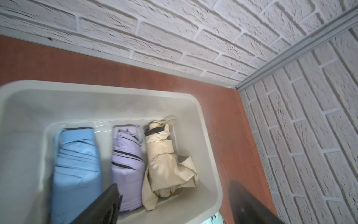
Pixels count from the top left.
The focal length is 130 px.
How far is it, along the gripper's heading, from the fingertips to the beige umbrella seen at column 165, row 165 (centimetres)? Return JSON. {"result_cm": 13.7}
How far is it, along the gripper's heading, from the fingertips to the storage box seen at column 211, row 155 (centimetres)? Return JSON. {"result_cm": 12.4}
How far is it, along the gripper's heading, from the fingertips to the lilac umbrella seen at column 125, row 165 (centimetres)? Return JSON. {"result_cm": 12.7}
How far is it, along the gripper's heading, from the fingertips to the blue umbrella seen at column 77, row 165 (centimetres)? Return JSON. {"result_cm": 10.3}
